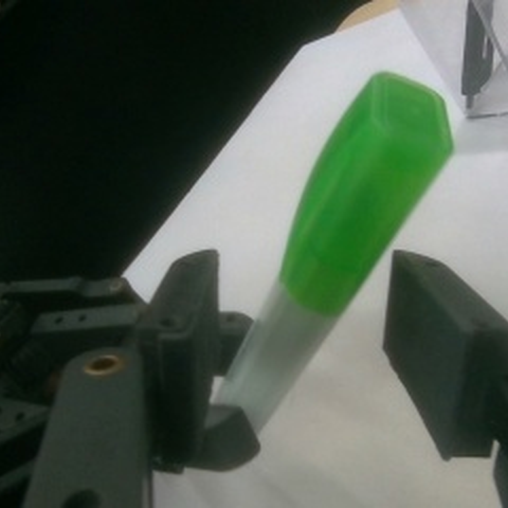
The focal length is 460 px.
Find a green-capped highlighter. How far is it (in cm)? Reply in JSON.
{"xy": [388, 147], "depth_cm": 6.6}
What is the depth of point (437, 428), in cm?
8.0
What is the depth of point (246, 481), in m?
0.22
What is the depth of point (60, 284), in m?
0.18
